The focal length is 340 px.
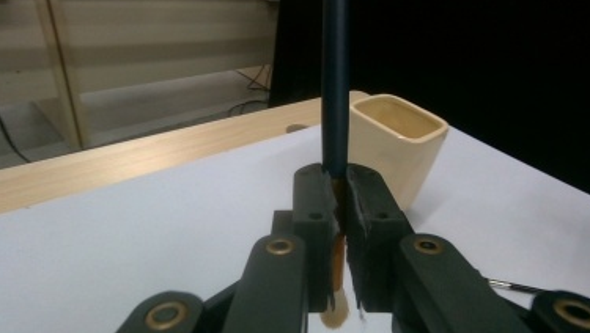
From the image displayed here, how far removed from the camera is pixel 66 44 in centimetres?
120.7

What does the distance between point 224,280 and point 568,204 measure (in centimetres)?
47.5

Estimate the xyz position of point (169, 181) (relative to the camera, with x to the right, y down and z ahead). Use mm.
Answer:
(-131, 16, 359)

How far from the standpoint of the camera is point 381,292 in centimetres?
8.0

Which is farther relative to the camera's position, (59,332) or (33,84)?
(33,84)

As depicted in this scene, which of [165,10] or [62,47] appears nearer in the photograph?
[62,47]

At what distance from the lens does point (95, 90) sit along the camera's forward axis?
1354 mm

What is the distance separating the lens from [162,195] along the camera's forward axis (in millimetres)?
340

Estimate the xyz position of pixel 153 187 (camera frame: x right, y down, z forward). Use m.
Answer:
(-0.143, 0.022, 0.347)

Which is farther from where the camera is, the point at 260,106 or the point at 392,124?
the point at 260,106

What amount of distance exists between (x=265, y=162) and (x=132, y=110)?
157.6cm

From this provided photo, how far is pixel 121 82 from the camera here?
4.628 ft

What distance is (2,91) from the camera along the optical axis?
44.73 inches

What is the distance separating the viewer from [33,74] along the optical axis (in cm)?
117.7

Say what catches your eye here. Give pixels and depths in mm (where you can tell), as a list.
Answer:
- cream square cup (400, 140): 292 mm
- slim brush (334, 77)

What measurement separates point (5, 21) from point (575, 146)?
1.661 meters

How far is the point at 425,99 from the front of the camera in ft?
3.815

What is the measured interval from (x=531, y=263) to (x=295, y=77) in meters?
1.310
